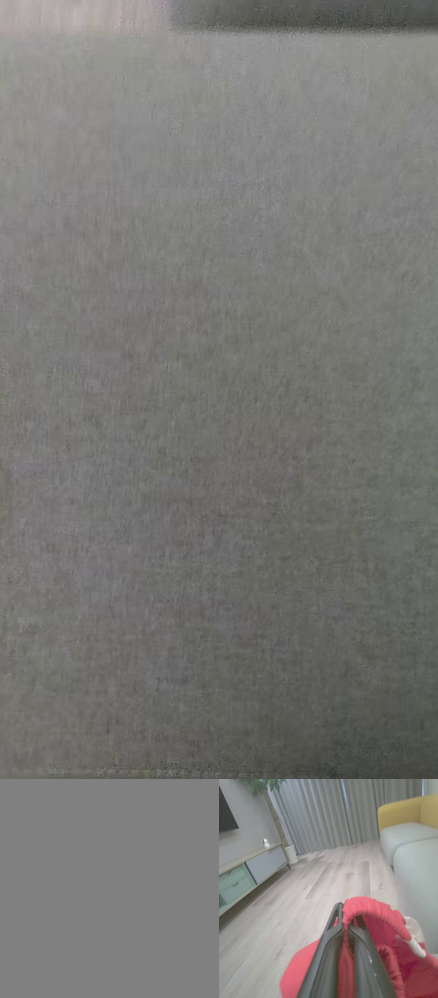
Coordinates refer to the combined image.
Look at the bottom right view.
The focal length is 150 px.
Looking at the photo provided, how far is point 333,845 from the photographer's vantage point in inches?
144.69

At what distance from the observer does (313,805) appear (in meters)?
3.358

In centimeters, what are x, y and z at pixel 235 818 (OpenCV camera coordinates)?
(-139.1, -105.9, 240.1)

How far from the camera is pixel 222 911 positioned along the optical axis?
1628 millimetres

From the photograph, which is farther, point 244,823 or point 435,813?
point 244,823

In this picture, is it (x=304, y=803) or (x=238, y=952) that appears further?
(x=304, y=803)

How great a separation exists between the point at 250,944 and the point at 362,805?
3.220m

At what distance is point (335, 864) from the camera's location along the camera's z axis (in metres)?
2.475

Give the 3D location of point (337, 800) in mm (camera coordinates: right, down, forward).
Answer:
(205, -1866, 3208)

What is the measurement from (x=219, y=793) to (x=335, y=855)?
6.280 feet

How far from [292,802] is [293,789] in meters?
0.250

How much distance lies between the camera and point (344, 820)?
132.39 inches

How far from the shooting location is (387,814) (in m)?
2.371

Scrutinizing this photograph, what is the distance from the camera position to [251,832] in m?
2.649

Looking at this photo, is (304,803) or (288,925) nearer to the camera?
(288,925)

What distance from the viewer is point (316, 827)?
3.568 meters

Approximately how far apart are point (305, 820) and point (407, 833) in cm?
257.5
